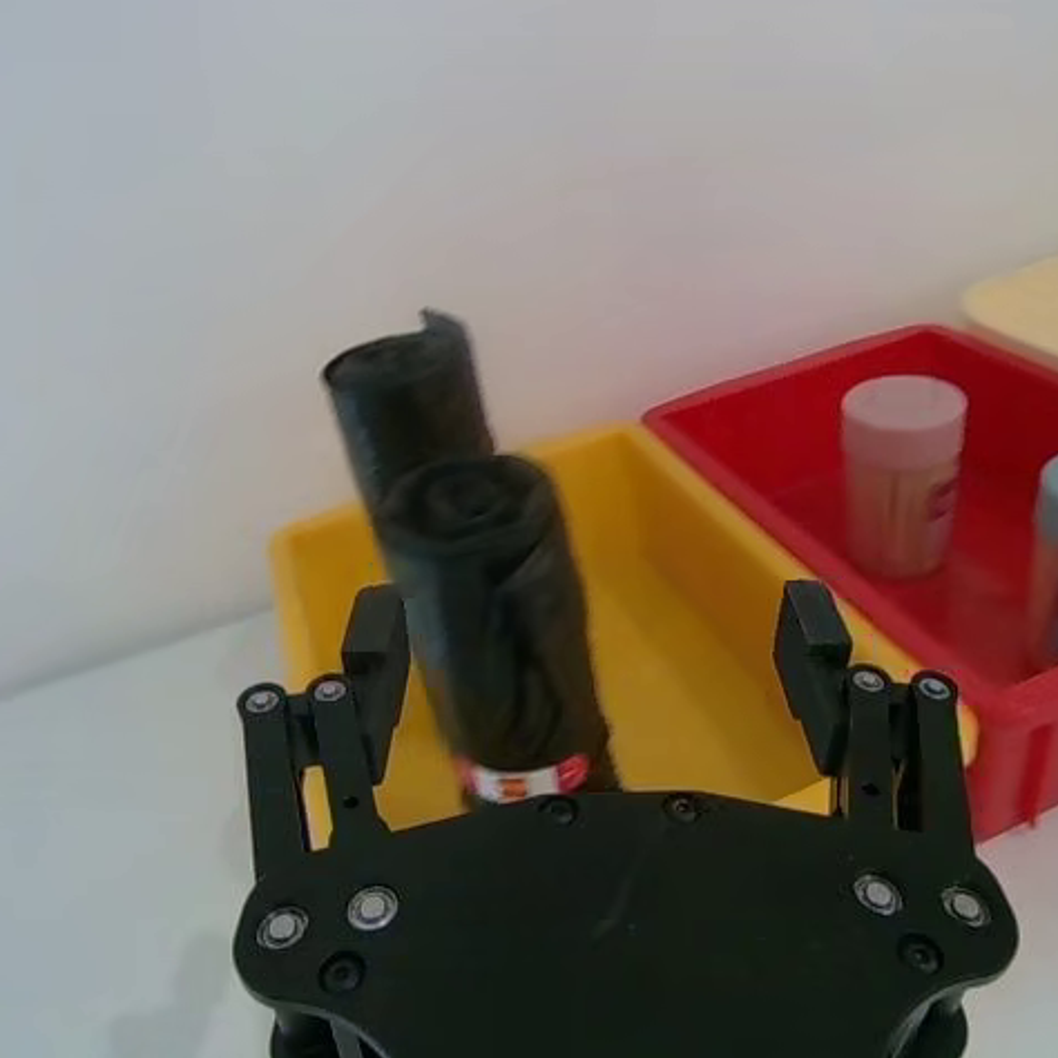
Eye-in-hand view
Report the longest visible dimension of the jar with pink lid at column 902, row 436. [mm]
90
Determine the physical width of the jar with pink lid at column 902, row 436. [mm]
45
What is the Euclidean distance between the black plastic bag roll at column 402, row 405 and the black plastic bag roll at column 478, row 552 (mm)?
94
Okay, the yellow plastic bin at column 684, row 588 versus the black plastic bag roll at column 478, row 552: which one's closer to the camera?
black plastic bag roll
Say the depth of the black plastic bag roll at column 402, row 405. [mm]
265
